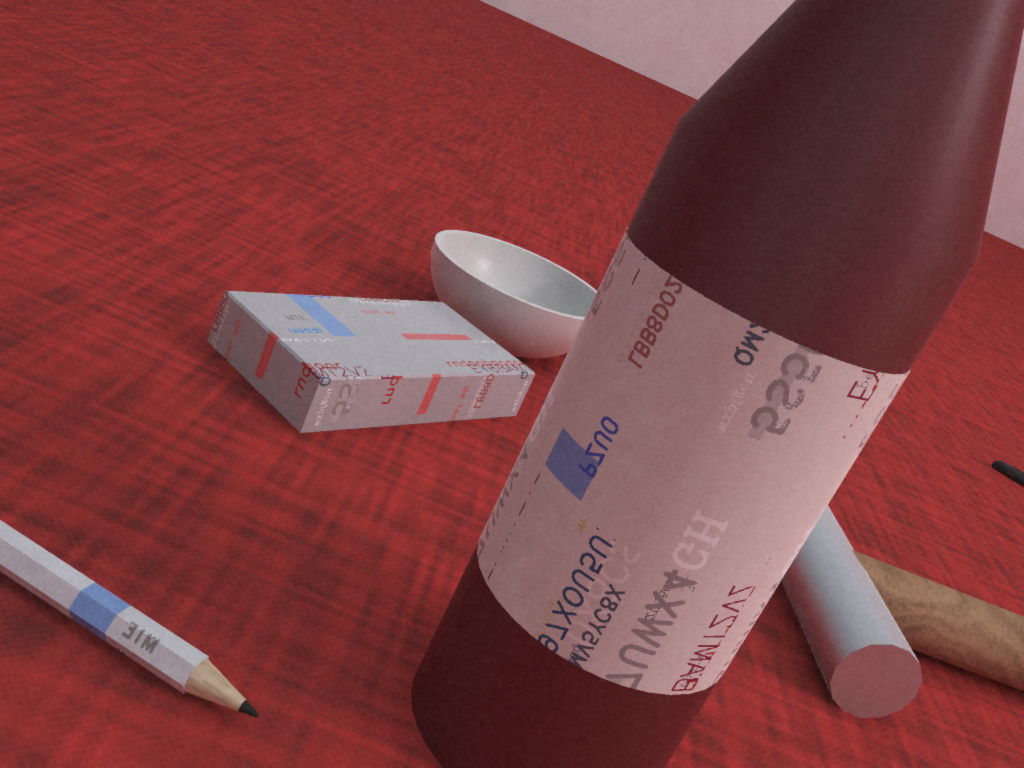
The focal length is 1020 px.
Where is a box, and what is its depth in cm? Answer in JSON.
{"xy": [366, 360], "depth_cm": 33.7}
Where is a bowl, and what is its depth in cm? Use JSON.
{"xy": [516, 278], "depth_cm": 50.4}
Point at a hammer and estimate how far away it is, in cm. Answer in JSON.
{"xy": [871, 637], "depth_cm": 29.8}
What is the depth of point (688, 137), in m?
0.181
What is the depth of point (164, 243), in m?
0.412
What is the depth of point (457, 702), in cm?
21.4
